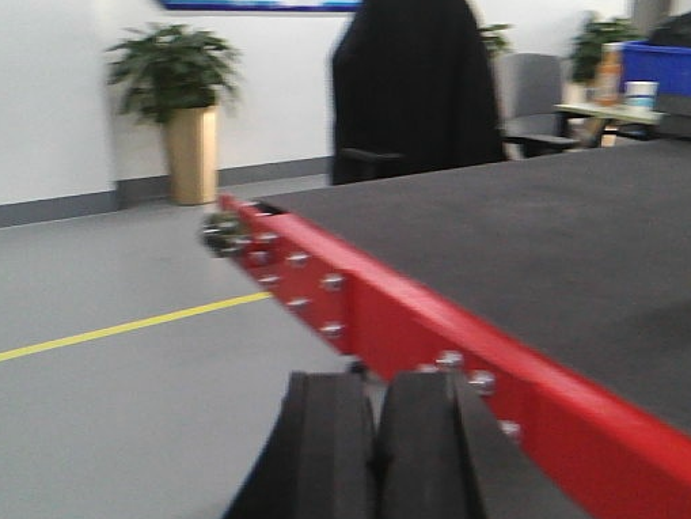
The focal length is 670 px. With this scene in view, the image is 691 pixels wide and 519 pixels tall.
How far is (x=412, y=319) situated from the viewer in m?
0.506

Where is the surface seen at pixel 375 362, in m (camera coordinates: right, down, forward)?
(0.026, 0.087, 0.574)

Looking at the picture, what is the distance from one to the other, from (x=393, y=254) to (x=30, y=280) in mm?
2540

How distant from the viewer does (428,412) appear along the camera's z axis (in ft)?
0.353

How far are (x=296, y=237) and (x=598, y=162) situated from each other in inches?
23.43

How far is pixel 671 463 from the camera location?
0.351 m

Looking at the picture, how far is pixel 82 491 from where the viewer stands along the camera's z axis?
1.586 m

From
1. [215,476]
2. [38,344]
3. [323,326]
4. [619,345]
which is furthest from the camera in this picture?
[38,344]

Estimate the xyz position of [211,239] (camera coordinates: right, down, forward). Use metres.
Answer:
(-0.153, -0.023, 0.774)

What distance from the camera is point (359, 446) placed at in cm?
9.8

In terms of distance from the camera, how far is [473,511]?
0.286 feet

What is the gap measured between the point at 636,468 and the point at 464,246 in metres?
0.369

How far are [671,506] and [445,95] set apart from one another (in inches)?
60.29

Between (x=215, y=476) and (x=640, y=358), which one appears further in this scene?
(x=215, y=476)

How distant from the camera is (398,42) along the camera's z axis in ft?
5.597

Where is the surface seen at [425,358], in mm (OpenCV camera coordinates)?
(61, 75, 512)

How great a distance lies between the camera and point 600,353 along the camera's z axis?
0.486m

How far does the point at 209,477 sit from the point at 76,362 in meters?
0.782

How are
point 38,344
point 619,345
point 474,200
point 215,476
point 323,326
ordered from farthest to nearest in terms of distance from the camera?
point 38,344 → point 215,476 → point 474,200 → point 323,326 → point 619,345

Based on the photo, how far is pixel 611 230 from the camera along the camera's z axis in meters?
0.745

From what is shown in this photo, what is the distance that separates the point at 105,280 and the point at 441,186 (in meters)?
2.203

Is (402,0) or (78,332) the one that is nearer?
(402,0)

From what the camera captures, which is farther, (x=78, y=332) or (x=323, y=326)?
(x=78, y=332)
